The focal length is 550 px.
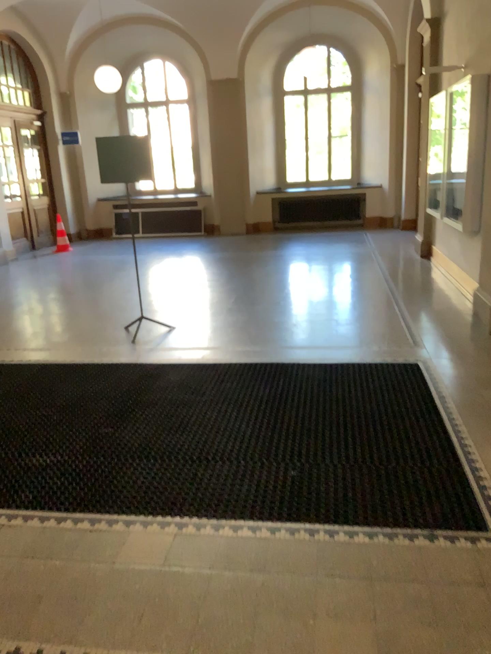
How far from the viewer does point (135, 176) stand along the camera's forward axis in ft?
16.2

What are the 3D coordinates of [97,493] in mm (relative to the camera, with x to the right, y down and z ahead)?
(-710, 837, 2645)

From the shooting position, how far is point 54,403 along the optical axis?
3.73 metres

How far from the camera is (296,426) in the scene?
3.21 meters

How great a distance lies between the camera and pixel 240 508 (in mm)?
2479

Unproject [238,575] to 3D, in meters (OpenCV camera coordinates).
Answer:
(-0.02, 0.97, 2.08)

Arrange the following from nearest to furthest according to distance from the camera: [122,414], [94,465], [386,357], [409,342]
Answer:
[94,465] < [122,414] < [386,357] < [409,342]

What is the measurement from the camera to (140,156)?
489 centimetres

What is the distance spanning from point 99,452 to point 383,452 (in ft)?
5.06

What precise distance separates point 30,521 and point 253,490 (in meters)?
1.02

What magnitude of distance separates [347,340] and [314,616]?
2.98 meters

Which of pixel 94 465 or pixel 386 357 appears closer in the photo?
pixel 94 465

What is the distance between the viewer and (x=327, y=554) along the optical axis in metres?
2.16

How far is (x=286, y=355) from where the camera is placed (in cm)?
439

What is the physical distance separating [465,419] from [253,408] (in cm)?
126

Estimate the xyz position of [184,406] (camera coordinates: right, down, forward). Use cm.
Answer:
(-39, 57, 359)

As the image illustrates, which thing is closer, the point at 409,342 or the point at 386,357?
the point at 386,357

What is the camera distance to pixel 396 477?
2.64 meters

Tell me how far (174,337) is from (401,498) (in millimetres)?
2906

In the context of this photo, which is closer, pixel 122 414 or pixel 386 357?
pixel 122 414

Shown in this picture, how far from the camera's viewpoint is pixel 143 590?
6.63 feet

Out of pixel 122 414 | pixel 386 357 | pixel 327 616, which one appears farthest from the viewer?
pixel 386 357

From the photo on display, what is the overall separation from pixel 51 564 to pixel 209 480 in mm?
816
